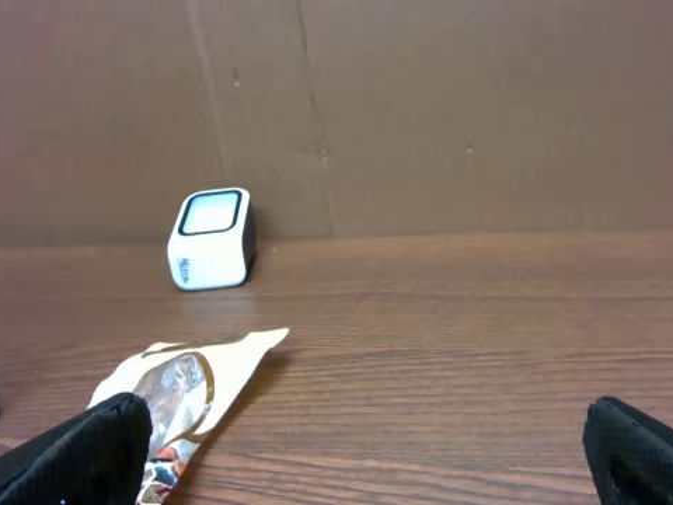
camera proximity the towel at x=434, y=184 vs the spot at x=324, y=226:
not in the image
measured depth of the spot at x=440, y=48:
0.51 metres
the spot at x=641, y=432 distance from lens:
0.07 metres
